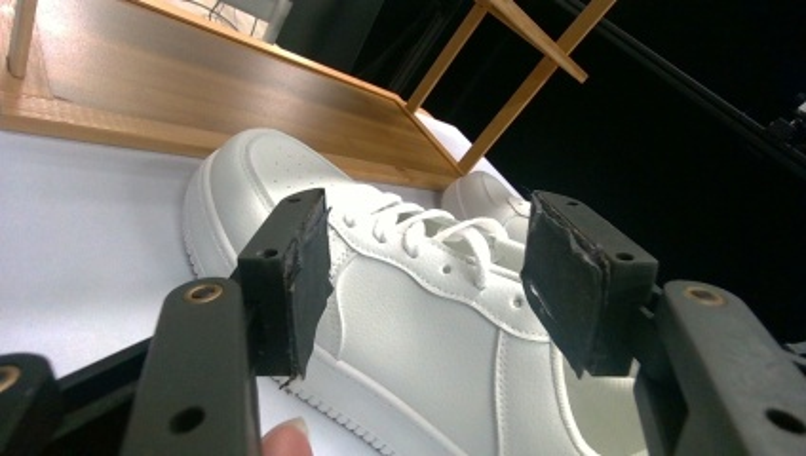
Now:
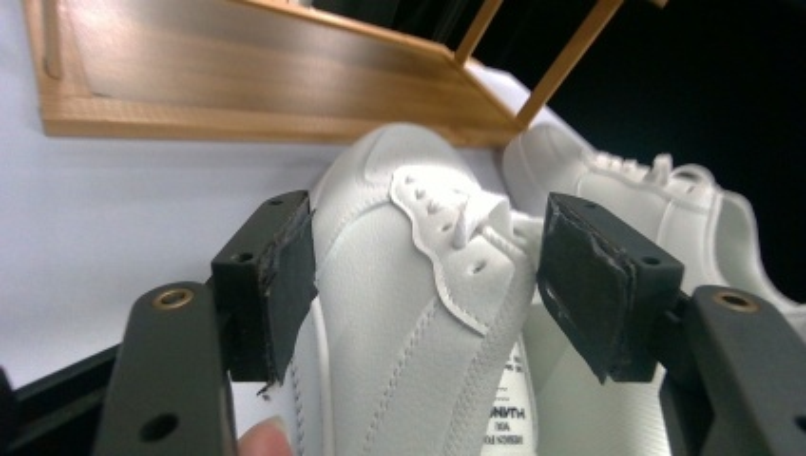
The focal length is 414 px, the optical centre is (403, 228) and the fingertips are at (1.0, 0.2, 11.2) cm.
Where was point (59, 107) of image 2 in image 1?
[19, 105]
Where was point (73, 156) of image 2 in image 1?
[30, 152]
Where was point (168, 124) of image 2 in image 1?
[127, 133]
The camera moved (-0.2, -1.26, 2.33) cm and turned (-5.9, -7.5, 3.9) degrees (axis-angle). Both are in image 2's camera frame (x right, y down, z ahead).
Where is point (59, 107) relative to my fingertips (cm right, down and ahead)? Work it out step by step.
In image 1: (19, 105)
Lens distortion: small
Without the rotation = (19, 105) rotated by (5.9, 7.5, -3.9) degrees = (92, 96)
Shift in x = 92 - 59 = 33 px
Pixels from centre = 92 - 403 = -311 px
Depth = (focal length × move right - pixels from centre × move ahead) / shift = (414 × (-0.2) - (-311) × 2.33) / 33 = (-82.8 - (-724.63)) / 33 = 641.83 / 33 = 19.4 cm
Right of the camera ≈ -16.3 cm
Down from the camera ≈ -5.8 cm
From the fingertips = (right, down, depth) - fingertips = (-16.3, -5.8, 19.4) - (1.0, 0.2, 11.2) = (-17.3, -6.0, 8.2) cm
Is that point where the fingertips would close? no
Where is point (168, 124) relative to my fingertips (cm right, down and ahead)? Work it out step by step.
In image 1: (127, 133)
Lens distortion: small
Without the rotation = (127, 133) rotated by (5.9, 7.5, -3.9) degrees = (187, 112)
Shift in x = 187 - 168 = 19 px
Pixels from centre = 187 - 403 = -216 px
Depth = (focal length × move right - pixels from centre × move ahead) / shift = (414 × (-0.2) - (-216) × 2.33) / 19 = (-82.8 - (-503.28)) / 19 = 420.48 / 19 = 22.1 cm
Right of the camera ≈ -12.7 cm
Down from the camera ≈ -5.6 cm
From the fingertips = (right, down, depth) - fingertips = (-12.7, -5.6, 22.1) - (1.0, 0.2, 11.2) = (-13.7, -5.8, 10.9) cm
Is that point where the fingertips would close? no
